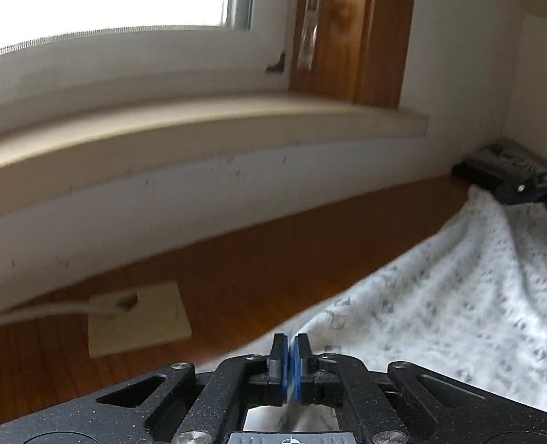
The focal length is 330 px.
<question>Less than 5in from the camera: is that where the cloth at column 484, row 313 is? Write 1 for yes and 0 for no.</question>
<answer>0</answer>
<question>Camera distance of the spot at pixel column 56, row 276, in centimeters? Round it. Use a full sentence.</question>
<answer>The spot at pixel column 56, row 276 lies at roughly 21cm from the camera.</answer>
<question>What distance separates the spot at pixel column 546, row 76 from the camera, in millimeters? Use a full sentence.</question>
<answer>In camera coordinates, the spot at pixel column 546, row 76 has a depth of 572mm.</answer>
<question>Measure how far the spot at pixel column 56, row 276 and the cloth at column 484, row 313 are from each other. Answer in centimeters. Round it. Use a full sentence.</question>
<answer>Taking depth into account, the spot at pixel column 56, row 276 and the cloth at column 484, row 313 are 32cm apart.</answer>
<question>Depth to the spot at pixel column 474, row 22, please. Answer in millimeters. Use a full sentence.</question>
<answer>Measured from the camera, the spot at pixel column 474, row 22 is 410mm away.</answer>
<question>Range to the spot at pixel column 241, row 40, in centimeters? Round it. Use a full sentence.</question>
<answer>The spot at pixel column 241, row 40 has a depth from the camera of 33cm.</answer>
